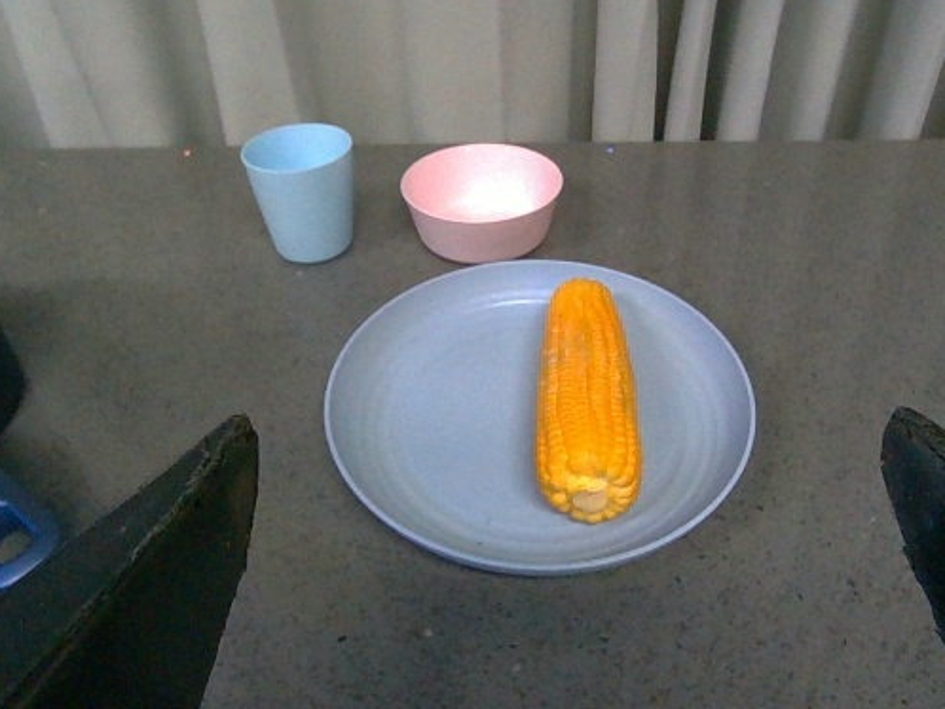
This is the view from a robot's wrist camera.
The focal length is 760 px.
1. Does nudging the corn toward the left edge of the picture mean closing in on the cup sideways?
Yes.
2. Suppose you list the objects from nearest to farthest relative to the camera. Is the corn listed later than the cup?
No.
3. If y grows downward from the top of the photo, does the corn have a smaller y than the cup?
No.
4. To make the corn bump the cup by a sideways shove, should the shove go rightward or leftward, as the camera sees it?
Leftward.
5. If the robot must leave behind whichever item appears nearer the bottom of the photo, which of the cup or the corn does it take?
The cup.
